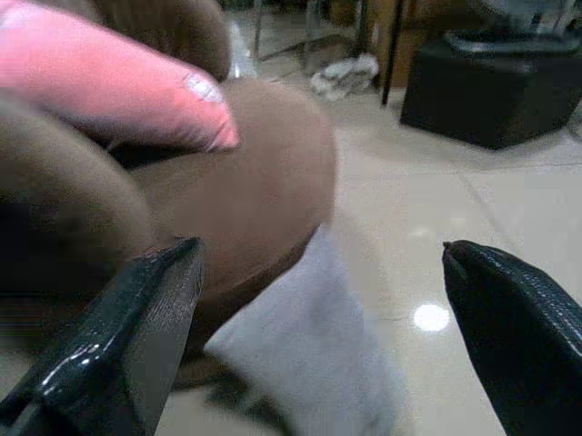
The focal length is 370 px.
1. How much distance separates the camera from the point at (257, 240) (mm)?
~583 mm
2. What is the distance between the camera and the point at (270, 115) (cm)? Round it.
~81 cm
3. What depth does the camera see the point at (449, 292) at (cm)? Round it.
~10 cm
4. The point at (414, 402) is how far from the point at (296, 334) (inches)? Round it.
~15 in
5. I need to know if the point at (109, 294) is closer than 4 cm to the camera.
no
